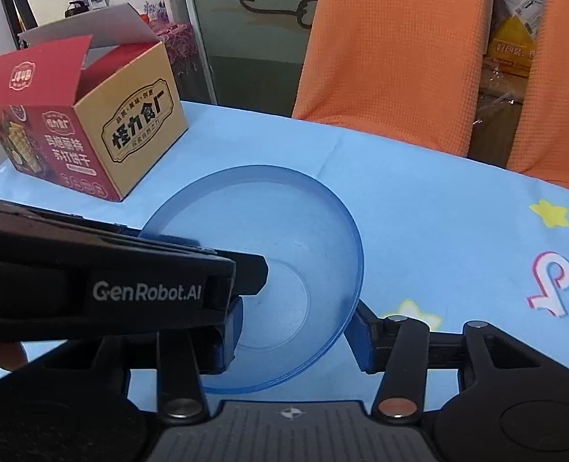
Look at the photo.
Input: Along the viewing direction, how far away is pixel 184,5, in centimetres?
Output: roughly 133.8cm
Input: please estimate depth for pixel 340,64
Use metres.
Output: roughly 0.694m
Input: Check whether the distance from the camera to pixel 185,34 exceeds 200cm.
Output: no
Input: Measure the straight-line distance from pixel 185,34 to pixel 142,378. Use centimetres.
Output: roughly 154.4cm
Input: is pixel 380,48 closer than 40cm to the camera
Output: no
